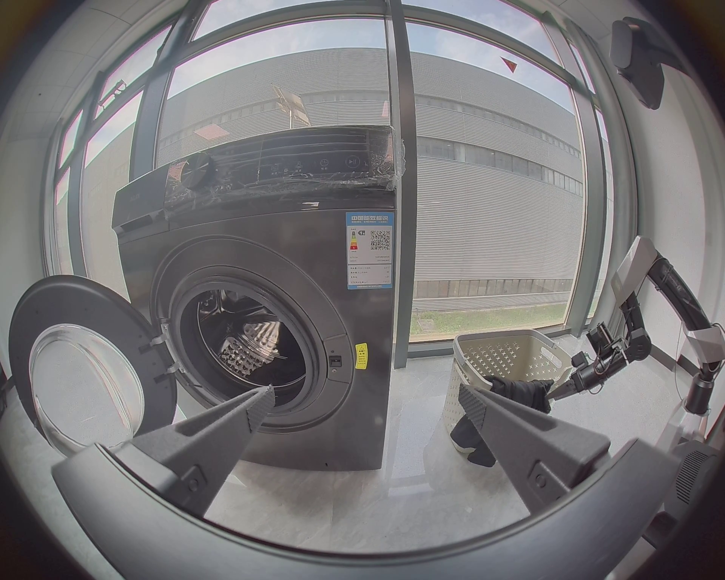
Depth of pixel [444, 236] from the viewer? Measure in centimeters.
90.3 cm

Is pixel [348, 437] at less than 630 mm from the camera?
yes

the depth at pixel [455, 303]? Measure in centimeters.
103.4 cm

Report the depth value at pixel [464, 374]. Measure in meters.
0.541 m

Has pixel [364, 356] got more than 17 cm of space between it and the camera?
yes

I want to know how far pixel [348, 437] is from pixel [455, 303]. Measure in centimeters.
88.2 cm

